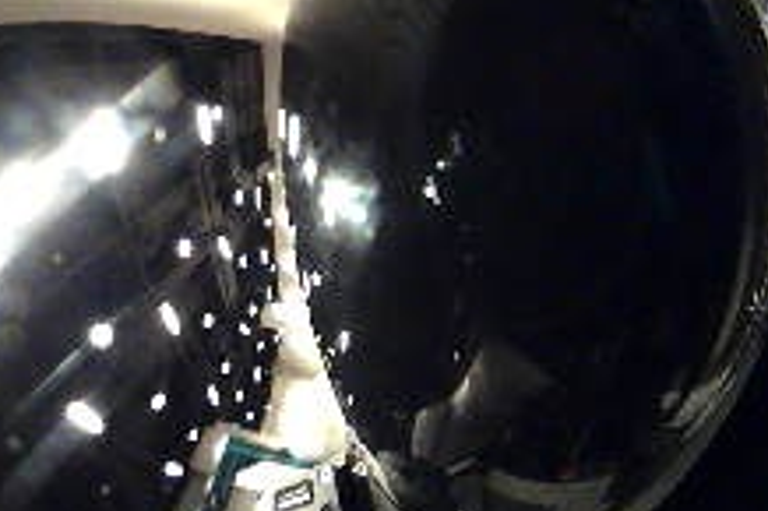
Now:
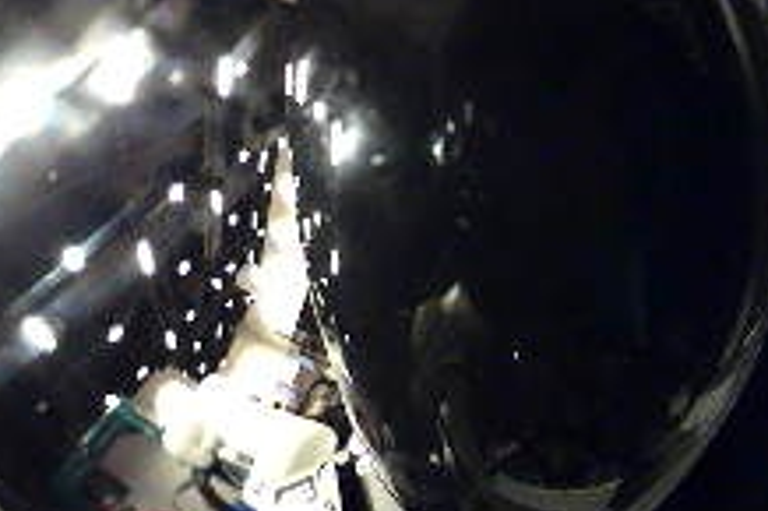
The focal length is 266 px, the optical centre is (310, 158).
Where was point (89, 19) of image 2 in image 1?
[73, 97]
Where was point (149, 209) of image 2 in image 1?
[163, 270]
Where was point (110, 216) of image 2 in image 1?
[127, 285]
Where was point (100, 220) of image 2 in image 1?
[118, 290]
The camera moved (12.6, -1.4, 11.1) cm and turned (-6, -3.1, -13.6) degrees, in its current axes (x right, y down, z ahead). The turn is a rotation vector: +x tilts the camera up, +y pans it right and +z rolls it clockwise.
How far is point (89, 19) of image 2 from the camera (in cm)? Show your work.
In image 1: (73, 97)
Lens distortion: too large to triangulate
Depth ≈ 215.1 cm
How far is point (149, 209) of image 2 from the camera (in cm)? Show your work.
In image 1: (163, 270)
Lens distortion: too large to triangulate
Depth ≈ 339.8 cm
